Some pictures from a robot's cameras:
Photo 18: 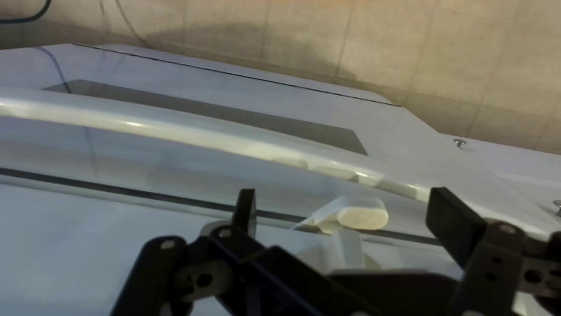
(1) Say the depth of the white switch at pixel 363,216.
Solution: 0.194 metres.
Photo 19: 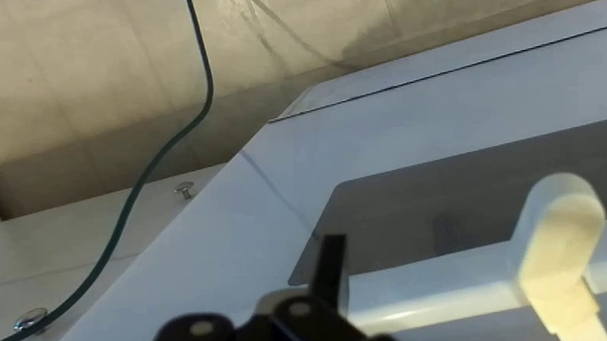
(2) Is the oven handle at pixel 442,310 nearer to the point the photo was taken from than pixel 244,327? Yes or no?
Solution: No.
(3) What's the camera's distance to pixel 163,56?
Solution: 1.122 metres.
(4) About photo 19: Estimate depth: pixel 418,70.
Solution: 0.763 metres.
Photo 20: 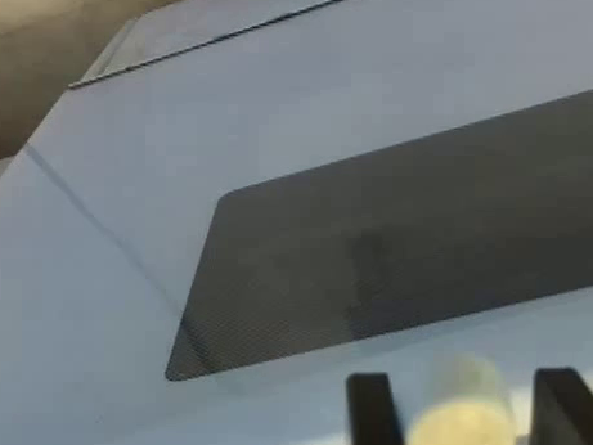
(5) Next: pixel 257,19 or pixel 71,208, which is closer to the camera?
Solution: Pixel 71,208.
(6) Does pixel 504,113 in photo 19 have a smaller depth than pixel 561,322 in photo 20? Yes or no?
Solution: No.
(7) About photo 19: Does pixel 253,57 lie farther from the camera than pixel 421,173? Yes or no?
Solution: Yes.
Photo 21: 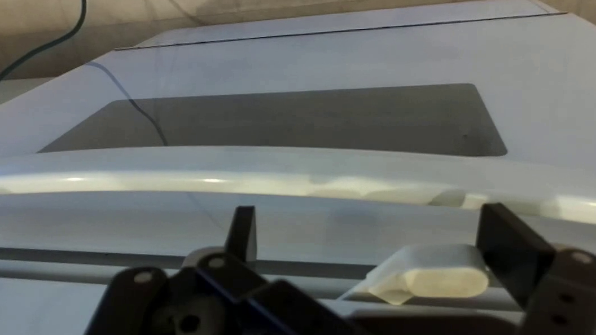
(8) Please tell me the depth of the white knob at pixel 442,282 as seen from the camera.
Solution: 0.157 metres.
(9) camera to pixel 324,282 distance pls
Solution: 0.202 metres.
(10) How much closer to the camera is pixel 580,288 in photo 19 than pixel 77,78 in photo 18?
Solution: 0.318 metres.
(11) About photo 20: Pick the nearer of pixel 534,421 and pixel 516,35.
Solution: Pixel 534,421.
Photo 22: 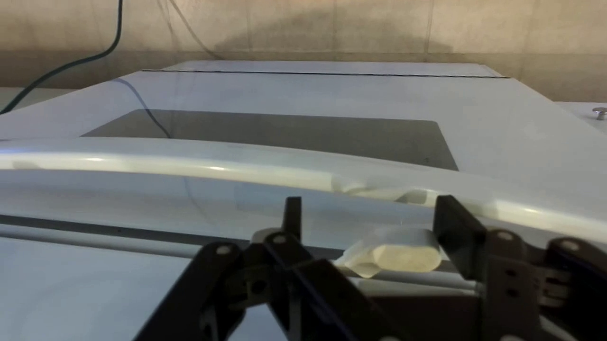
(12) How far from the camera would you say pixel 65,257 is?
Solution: 0.201 metres.
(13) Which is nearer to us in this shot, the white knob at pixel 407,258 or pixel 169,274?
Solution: The white knob at pixel 407,258.
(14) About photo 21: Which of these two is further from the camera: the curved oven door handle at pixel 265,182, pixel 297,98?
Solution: Pixel 297,98.
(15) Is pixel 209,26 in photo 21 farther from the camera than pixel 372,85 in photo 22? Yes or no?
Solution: Yes.
